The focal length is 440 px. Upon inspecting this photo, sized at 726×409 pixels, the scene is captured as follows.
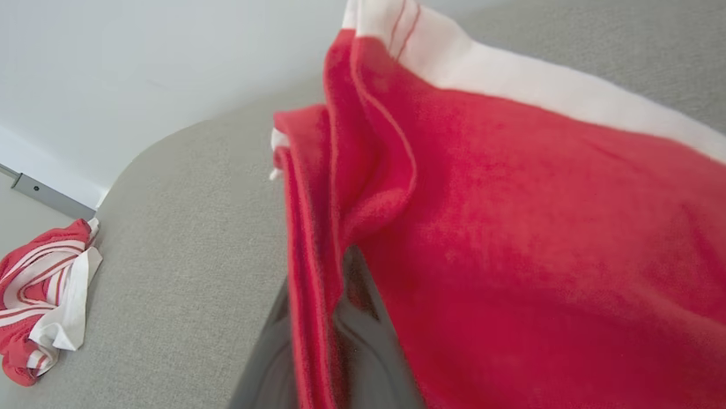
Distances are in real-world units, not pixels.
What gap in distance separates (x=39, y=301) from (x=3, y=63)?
57.2 cm

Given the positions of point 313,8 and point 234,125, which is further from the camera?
point 313,8

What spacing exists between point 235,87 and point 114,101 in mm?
278

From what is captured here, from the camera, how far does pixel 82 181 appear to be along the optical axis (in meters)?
1.10

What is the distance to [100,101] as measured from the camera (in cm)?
78.3

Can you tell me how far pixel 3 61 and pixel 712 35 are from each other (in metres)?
0.99

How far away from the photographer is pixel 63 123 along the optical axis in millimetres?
883

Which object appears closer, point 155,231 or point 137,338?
point 137,338

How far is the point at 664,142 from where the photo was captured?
16.7 cm

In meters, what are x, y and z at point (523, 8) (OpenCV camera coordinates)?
(0.100, -0.122, 0.283)

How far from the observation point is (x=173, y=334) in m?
0.29

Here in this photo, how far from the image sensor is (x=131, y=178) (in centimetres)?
56.1

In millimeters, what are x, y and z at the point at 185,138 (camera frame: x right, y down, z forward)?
(-211, -78, 513)

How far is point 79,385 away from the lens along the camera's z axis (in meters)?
0.34

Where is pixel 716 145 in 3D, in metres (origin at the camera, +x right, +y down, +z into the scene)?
(0.127, -0.021, 0.158)

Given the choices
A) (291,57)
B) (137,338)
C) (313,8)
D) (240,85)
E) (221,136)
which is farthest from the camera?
(240,85)

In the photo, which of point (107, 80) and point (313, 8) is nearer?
point (313, 8)

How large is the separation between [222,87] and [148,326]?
445 mm

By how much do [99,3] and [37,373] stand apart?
0.49 metres

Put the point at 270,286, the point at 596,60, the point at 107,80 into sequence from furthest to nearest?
1. the point at 107,80
2. the point at 270,286
3. the point at 596,60

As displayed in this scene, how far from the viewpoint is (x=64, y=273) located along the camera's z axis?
45.3 centimetres

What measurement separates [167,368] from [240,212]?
0.12 meters

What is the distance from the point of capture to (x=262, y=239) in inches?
11.28
